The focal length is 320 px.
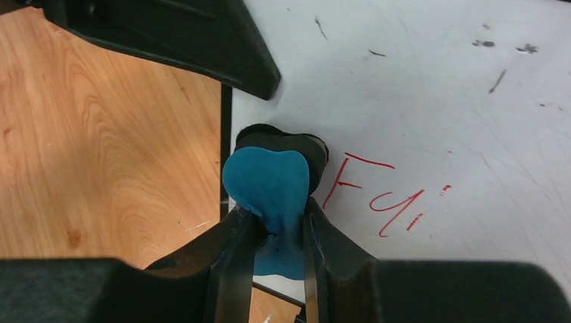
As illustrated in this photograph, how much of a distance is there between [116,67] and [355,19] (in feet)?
0.94

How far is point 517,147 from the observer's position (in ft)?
0.38

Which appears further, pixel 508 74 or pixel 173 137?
pixel 173 137

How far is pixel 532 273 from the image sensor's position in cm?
3.3

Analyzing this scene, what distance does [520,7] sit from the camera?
0.315ft

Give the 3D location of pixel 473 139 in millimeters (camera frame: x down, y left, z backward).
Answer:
(-8, -71, -119)

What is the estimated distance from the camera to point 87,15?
0.398 feet

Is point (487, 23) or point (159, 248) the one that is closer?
point (487, 23)

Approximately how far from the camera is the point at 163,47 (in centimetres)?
12.7

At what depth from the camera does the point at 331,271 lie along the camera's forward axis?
6.7cm

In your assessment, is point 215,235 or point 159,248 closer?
point 215,235

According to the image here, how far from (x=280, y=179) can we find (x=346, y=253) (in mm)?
40

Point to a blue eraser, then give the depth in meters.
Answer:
[267,180], 0.116 meters

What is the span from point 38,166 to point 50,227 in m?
0.06

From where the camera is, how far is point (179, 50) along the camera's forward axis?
12.8 cm

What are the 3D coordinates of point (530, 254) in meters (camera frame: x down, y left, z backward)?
(0.040, -0.106, -0.135)

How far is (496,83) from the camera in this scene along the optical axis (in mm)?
107
